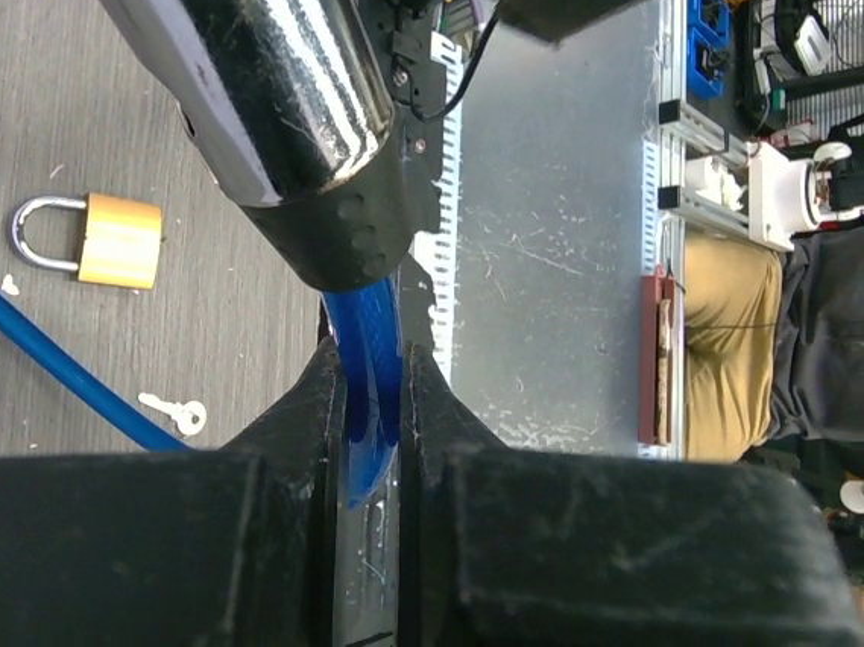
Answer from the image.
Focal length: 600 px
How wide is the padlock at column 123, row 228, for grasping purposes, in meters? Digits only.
0.045

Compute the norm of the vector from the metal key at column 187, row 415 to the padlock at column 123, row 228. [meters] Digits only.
0.117

